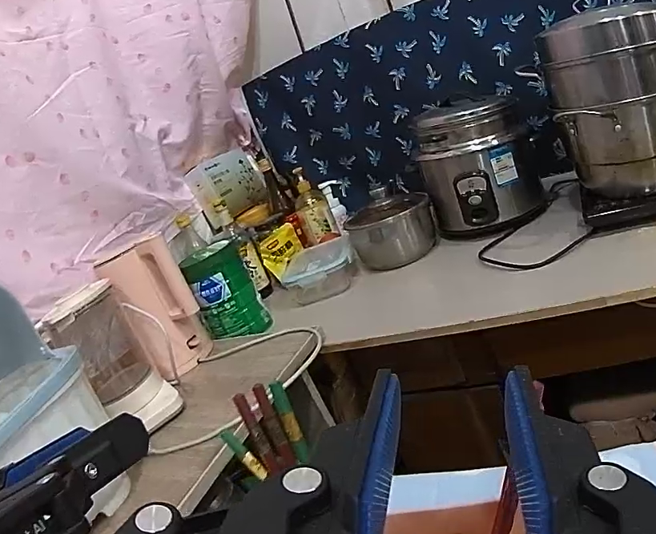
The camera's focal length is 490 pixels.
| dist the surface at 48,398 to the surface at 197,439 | 22 centimeters. |
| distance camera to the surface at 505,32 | 100 centimeters. |
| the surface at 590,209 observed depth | 77 centimeters. |
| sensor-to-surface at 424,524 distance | 27 centimeters. |
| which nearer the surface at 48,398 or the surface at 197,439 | The surface at 48,398. |
